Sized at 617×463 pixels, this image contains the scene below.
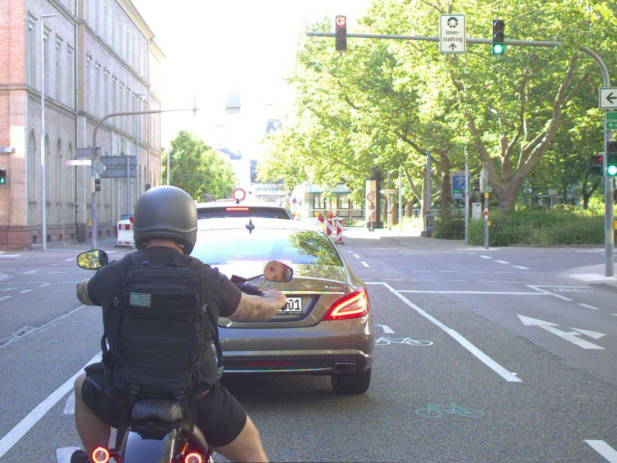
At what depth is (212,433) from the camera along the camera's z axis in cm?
508

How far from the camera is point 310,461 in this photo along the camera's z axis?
315 inches

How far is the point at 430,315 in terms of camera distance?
19.3 m

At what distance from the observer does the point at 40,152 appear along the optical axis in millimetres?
48782

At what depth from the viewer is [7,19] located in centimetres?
4811

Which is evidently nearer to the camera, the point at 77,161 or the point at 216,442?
the point at 216,442

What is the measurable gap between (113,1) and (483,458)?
61785 millimetres

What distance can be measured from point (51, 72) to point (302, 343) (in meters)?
43.4

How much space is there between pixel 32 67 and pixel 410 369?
37741mm

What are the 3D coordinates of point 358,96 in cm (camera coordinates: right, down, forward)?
(287, -773, 7632)

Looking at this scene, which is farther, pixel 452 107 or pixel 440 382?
pixel 452 107

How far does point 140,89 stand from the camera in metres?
79.2

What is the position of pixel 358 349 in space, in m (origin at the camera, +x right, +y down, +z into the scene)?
(0.36, 0.86, 9.73)

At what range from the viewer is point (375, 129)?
75.3m

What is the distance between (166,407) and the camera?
4905 mm

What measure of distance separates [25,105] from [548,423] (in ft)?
134

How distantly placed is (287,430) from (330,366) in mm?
722

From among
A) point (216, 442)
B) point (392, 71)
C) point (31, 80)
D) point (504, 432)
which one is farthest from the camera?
point (392, 71)

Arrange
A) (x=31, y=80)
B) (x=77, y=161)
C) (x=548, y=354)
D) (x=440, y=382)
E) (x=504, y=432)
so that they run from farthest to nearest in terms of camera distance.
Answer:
(x=77, y=161)
(x=31, y=80)
(x=548, y=354)
(x=440, y=382)
(x=504, y=432)

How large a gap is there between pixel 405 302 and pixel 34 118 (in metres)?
29.4

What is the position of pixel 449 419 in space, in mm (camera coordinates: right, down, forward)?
(1037, 1377, 9784)

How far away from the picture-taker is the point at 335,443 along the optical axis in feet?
28.3

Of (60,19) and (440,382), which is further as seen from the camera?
(60,19)
